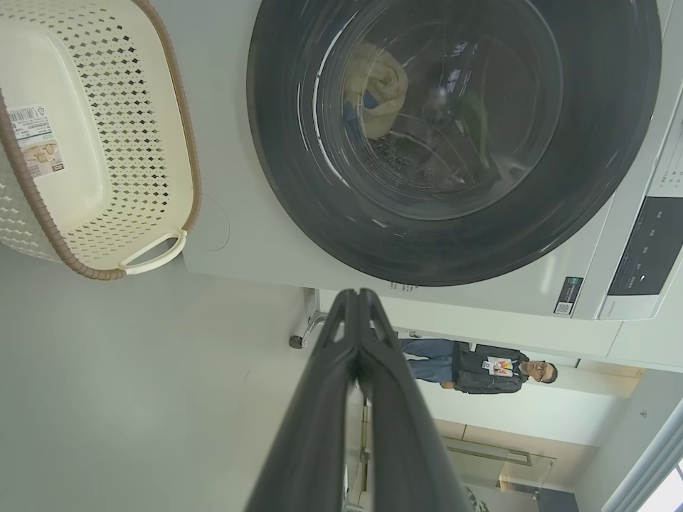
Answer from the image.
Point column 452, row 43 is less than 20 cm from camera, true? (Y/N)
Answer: N
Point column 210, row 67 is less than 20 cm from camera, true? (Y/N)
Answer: N
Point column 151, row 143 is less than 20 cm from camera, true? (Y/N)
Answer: N
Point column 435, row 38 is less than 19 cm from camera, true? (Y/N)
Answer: N
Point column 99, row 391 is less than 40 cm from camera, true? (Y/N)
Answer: N
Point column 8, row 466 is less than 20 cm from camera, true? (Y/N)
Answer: N
